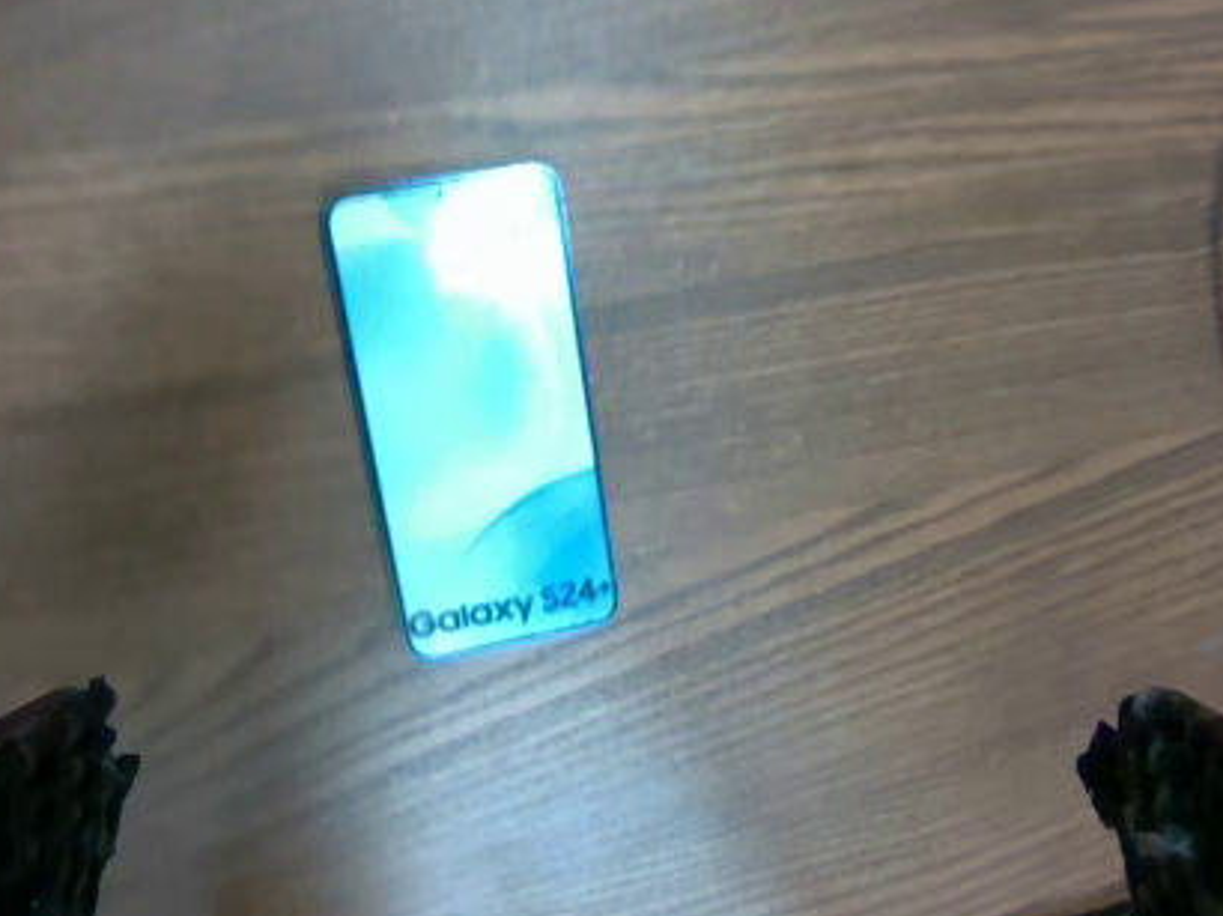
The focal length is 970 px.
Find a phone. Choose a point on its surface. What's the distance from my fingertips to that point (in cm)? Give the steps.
Where the fingertips would meet: at (571, 744), depth ≈ 9.5 cm
Phone: at (448, 246), depth ≈ 30.7 cm
Forward = object depth − fingertip depth = 30.7 − 9.5 = 21.2 cm
Right of the fingertips ≈ -4.1 cm
Down from the fingertips ≈ -8.3 cm
Distance = √(forward² + right² + down²) = √(21.2² + (-4.1)² + (-8.3)²) = 23.1 cm
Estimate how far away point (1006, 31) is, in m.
0.338
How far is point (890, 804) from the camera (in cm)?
38.7
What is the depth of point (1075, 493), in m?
0.377
